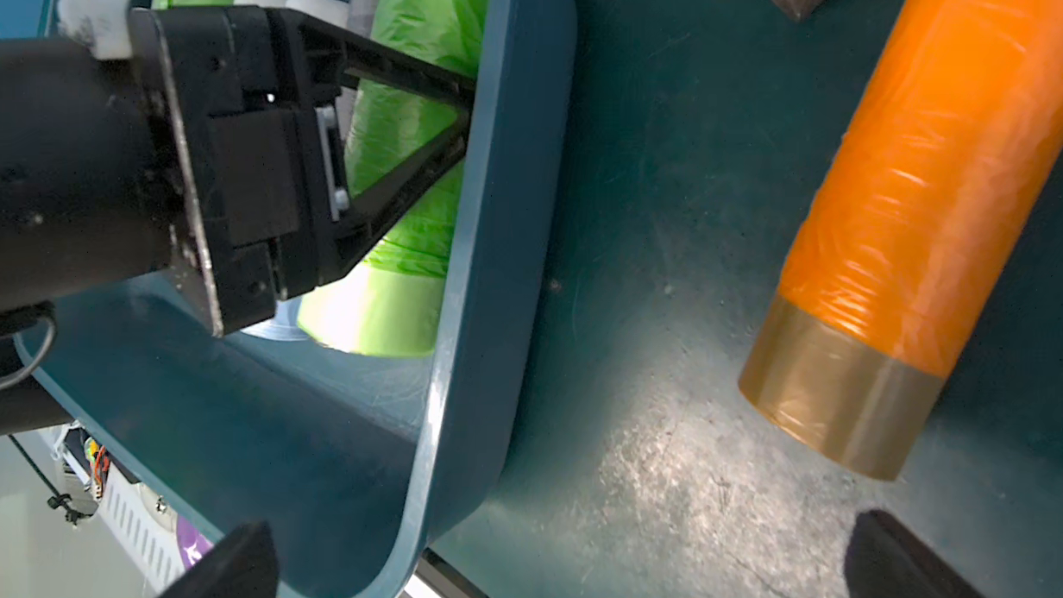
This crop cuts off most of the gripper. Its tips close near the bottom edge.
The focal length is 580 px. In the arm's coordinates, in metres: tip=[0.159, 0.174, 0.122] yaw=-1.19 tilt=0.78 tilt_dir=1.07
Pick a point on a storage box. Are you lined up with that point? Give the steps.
Storage box: at (519, 145)
Where the gripper would land if lowered vertically: (739, 438)
Gap right in the picture: about -0.053 m
Gap up in the picture: about 0.087 m
Picture right, in the arm's axes = (cos(yaw), sin(yaw)) = (cos(-1.19), sin(-1.19)) = (0.372, -0.928)
Picture up, in the arm's axes = (-sin(yaw), cos(yaw)) = (0.928, 0.372)
Move = gap right * picture right + gap up * picture up = -0.053 * (0.372, -0.928) + 0.087 * (0.928, 0.372) = (0.061, 0.082) m
New position = tip + move = (0.159, 0.174) + (0.061, 0.082) = (0.220, 0.256) m
Length of the move = sqrt(0.061^2 + 0.082^2) = 0.102 m
Lined up (within 0.02 m)? 0.102 >= 0.02, so no
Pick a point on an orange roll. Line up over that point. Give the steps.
Orange roll: at (981, 127)
Where the gripper would land if lowered vertically: (739, 438)
Gap right in the picture: about 0.065 m
Gap up in the picture: about 0.077 m
Picture right, in the arm's axes = (cos(yaw), sin(yaw)) = (cos(-1.19), sin(-1.19)) = (0.372, -0.928)
Picture up, in the arm's axes = (-sin(yaw), cos(yaw)) = (0.928, 0.372)
Move = gap right * picture right + gap up * picture up = 0.065 * (0.372, -0.928) + 0.077 * (0.928, 0.372) = (0.096, -0.032) m
New position = tip + move = (0.159, 0.174) + (0.096, -0.032) = (0.255, 0.142) m
Length of the move = sqrt(0.096^2 + (-0.032)^2) = 0.101 m
Already lined up (within 0.02 m)? 0.101 >= 0.02, so no
